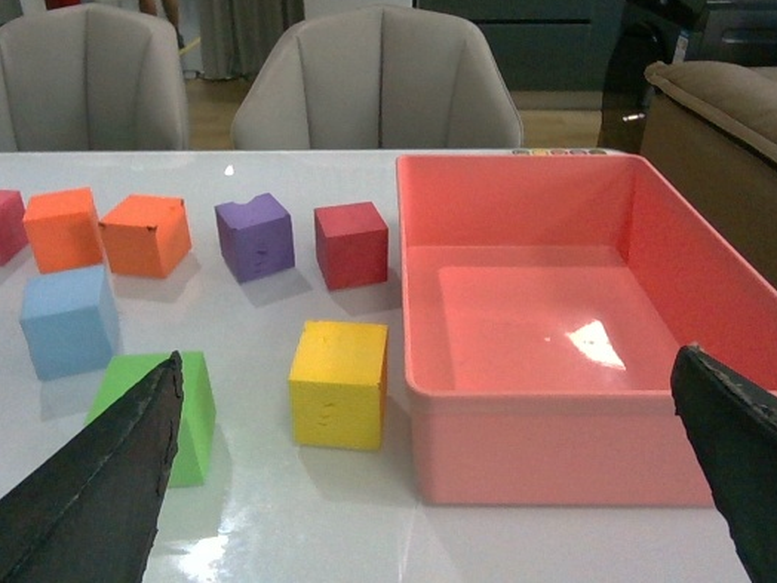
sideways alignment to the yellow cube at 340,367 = left 19 millimetres
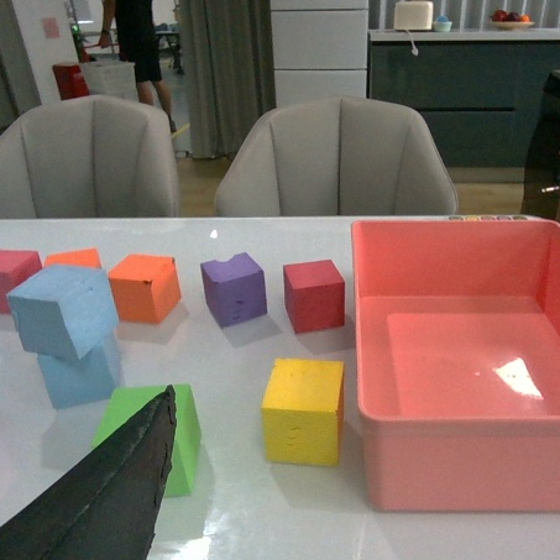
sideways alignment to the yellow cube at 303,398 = left 21 millimetres
